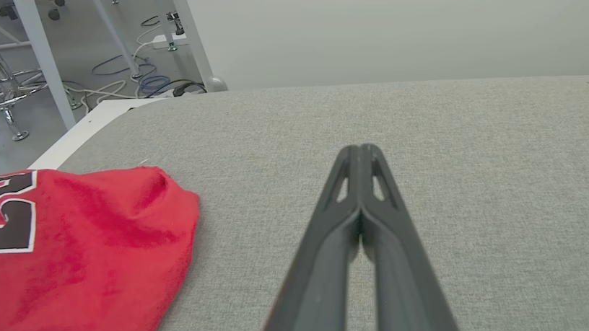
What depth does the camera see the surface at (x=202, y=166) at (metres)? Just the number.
0.365
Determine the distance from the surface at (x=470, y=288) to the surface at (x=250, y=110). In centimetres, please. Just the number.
31.2
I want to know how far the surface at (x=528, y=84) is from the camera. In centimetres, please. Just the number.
39.3
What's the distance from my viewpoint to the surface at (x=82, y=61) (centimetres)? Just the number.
167.2
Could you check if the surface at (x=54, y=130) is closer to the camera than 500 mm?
No
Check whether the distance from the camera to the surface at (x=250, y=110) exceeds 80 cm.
No
